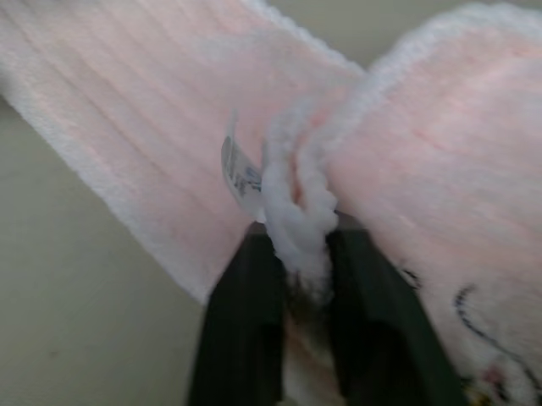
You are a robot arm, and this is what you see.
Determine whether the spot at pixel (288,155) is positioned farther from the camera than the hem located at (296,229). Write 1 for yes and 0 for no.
1
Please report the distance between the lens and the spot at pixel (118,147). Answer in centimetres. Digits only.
12.2
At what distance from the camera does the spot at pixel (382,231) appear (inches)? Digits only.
3.3
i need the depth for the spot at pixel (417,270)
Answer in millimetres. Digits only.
80
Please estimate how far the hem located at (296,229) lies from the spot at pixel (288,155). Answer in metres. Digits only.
0.028
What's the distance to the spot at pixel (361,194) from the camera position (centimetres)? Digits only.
8.8
